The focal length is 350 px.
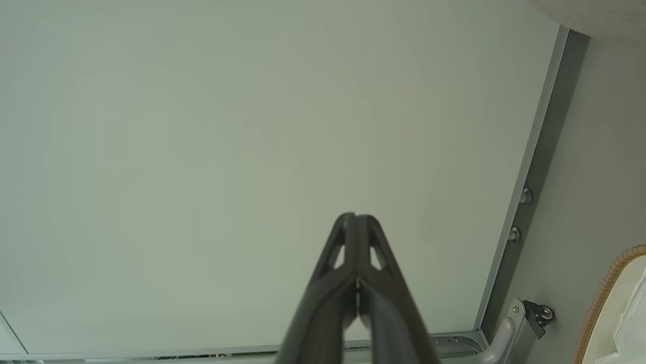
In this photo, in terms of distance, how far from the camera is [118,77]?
584 millimetres

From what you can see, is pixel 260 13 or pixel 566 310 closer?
pixel 260 13

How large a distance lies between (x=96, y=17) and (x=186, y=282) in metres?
0.53

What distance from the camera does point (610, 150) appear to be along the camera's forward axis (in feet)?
1.79

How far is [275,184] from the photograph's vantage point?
686 mm

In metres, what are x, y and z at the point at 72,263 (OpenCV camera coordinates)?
(-0.531, 0.173, 0.754)

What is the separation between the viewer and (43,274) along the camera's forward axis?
76.3 cm

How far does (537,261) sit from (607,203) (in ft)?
0.79

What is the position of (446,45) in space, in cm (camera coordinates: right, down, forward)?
(20.8, -22.9, 57.7)

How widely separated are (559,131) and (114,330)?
110.3cm

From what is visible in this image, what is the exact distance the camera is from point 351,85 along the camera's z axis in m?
0.61

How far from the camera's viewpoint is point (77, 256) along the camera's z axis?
2.447ft

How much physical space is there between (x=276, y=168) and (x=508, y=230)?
0.53 meters

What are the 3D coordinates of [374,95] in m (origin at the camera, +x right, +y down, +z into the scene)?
(0.092, -0.152, 0.615)

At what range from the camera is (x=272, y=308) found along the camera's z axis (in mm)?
832

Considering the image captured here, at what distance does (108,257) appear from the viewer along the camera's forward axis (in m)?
0.75

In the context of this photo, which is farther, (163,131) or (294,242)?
(294,242)

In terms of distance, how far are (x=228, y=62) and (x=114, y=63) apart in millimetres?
178

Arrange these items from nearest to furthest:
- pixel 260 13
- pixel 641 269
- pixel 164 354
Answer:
pixel 641 269 → pixel 260 13 → pixel 164 354

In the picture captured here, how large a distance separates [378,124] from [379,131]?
0.046 feet

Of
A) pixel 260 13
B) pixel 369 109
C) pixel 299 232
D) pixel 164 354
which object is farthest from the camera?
pixel 164 354

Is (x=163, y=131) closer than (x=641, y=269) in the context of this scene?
No

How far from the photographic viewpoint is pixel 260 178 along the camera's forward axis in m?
0.68
